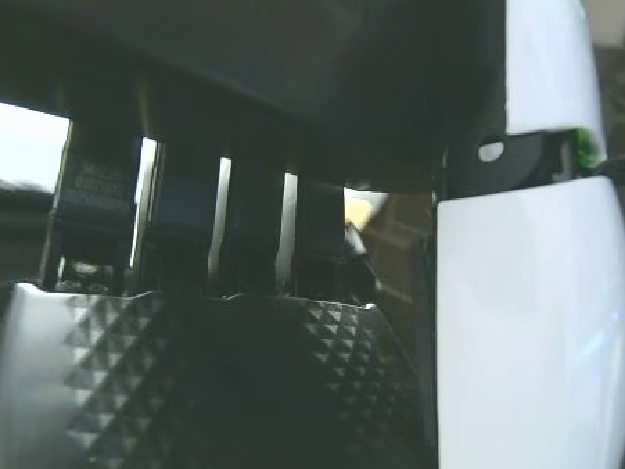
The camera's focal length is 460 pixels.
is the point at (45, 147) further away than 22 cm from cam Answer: Yes
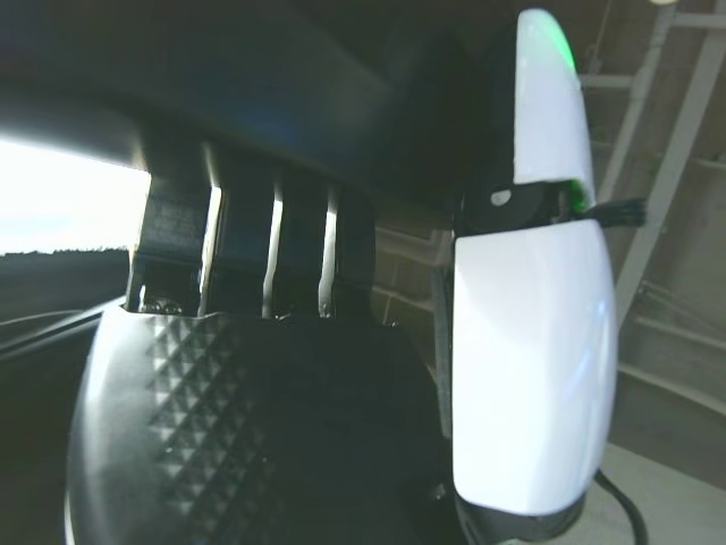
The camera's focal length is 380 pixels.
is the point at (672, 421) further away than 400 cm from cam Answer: No
